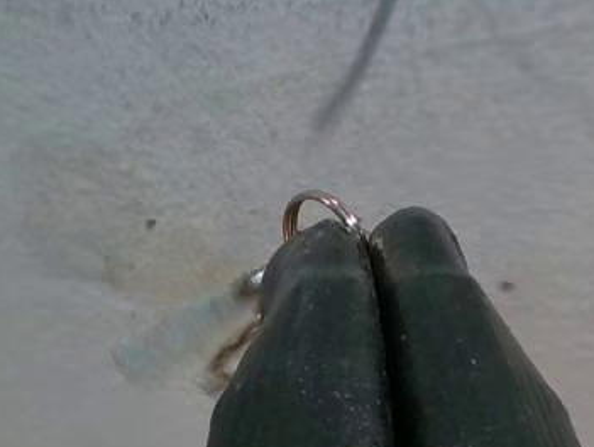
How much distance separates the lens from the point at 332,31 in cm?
16.3

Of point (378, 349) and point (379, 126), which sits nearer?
point (378, 349)

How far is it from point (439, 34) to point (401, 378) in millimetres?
110

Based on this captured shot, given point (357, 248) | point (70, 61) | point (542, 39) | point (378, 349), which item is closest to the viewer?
point (378, 349)

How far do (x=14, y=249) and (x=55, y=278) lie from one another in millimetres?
15

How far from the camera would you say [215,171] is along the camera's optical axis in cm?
18.7

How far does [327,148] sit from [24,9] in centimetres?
8.7

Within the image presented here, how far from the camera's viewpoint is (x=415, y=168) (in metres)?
0.169

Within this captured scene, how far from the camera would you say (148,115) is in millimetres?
185

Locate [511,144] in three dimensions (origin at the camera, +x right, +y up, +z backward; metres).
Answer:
(0.051, 0.018, -0.159)

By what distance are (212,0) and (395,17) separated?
45mm

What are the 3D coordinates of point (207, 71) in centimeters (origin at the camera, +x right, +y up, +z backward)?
(-2.3, 3.9, -17.5)

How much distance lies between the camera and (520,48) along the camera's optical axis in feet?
0.499

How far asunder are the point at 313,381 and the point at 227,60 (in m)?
0.125

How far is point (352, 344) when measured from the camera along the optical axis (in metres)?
0.066

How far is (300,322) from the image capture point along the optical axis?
0.068 meters

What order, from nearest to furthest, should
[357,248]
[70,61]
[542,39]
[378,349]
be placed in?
[378,349]
[357,248]
[542,39]
[70,61]

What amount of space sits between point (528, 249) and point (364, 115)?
0.174ft

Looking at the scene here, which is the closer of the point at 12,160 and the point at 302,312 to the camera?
the point at 302,312

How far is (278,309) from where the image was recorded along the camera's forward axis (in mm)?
72

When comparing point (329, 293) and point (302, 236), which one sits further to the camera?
point (302, 236)

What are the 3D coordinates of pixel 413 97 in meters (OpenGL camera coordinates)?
(0.028, 0.030, -0.163)

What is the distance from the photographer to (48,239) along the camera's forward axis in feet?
0.694
